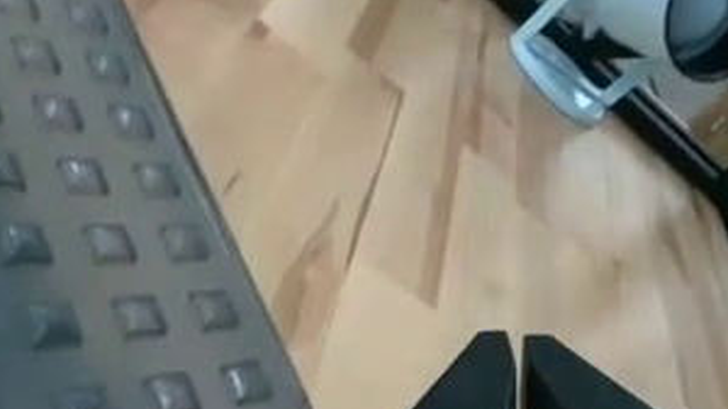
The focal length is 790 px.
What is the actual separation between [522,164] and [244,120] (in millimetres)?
232

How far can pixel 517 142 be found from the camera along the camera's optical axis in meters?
0.523

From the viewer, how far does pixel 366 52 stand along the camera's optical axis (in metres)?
0.450

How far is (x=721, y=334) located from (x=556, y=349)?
0.516 meters

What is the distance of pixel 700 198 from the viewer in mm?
754

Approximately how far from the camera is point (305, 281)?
11.36 inches

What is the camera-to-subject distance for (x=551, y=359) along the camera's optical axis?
94 millimetres

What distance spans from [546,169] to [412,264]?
0.214m

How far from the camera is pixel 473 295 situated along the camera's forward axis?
1.183 ft

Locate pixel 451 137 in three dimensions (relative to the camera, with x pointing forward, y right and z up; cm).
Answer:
(45.6, 5.2, 3.8)

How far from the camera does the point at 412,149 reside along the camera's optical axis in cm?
41.3

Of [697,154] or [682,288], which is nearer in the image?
[682,288]

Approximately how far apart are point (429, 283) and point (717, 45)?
376 millimetres

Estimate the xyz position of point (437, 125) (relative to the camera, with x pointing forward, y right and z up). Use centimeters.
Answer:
(45.5, 4.3, 4.5)

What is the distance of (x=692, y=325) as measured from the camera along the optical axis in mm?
521

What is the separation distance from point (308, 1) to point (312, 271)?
0.198 metres

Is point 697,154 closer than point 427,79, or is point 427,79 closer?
point 427,79

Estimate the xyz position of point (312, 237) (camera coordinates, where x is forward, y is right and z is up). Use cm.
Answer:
(30.8, -1.9, -1.3)

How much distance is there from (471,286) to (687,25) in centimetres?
32.7

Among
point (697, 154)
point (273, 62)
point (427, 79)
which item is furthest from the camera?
point (697, 154)

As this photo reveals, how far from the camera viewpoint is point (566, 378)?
87 millimetres

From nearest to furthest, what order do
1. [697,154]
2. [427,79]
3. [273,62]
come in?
[273,62] < [427,79] < [697,154]
